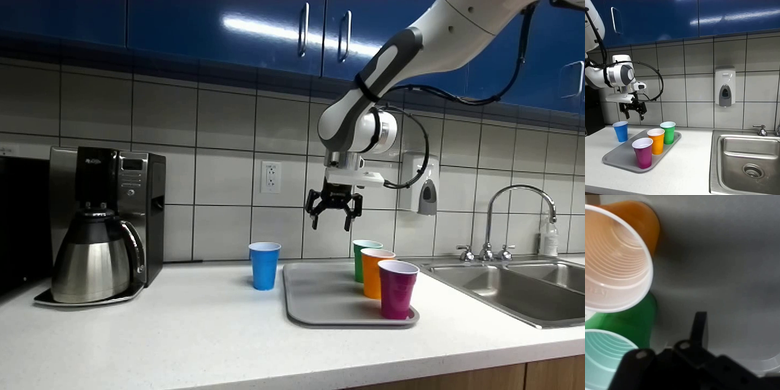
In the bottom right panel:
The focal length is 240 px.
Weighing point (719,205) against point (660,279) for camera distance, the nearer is point (719,205).
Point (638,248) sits 321 mm from the camera.
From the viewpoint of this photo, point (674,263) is 334 mm away.
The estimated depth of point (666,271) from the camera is 341 mm.
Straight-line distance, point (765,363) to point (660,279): 230 mm.
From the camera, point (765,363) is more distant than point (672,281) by 59 mm.
